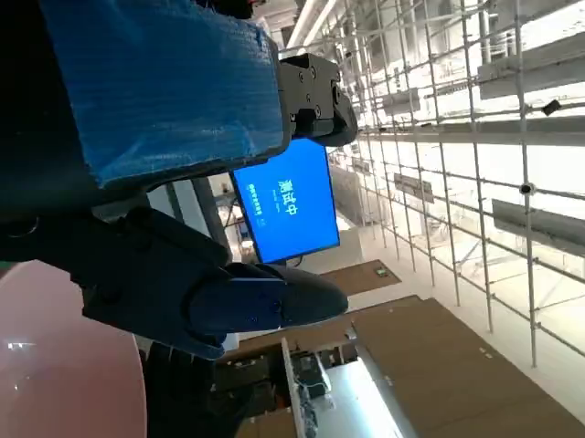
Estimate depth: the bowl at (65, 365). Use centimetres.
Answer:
Approx. 30 cm
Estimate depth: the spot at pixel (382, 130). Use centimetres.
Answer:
Approx. 468 cm
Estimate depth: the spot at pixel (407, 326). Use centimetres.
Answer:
Approx. 334 cm
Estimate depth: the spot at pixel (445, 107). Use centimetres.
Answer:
Approx. 351 cm
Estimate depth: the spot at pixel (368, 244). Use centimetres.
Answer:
Approx. 513 cm
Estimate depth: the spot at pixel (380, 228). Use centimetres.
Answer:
Approx. 518 cm
